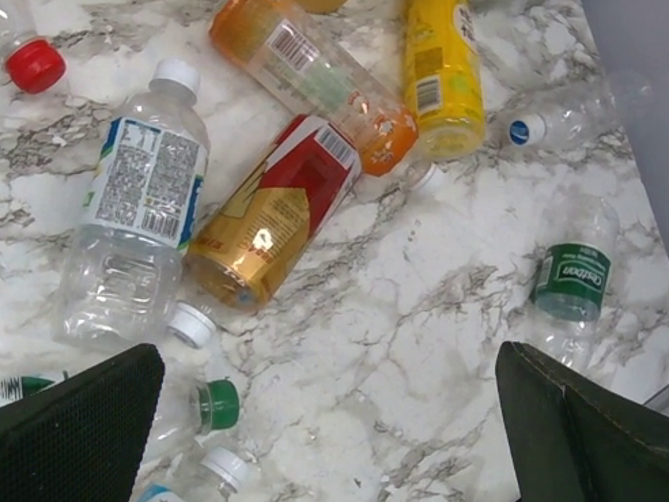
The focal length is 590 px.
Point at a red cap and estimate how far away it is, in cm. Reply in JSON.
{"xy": [36, 65], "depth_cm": 34.9}
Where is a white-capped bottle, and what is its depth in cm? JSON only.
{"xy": [136, 225], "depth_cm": 34.5}
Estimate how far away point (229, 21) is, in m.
0.418
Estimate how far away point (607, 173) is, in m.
0.704
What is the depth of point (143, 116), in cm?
36.0
